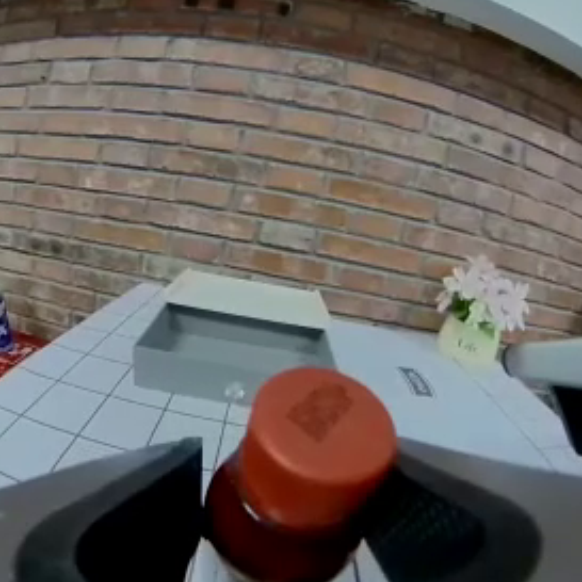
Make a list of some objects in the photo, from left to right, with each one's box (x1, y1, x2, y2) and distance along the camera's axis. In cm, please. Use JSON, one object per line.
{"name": "gray box", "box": [132, 305, 335, 403], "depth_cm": 45.1}
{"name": "white flower pot", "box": [439, 316, 501, 367], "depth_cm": 57.4}

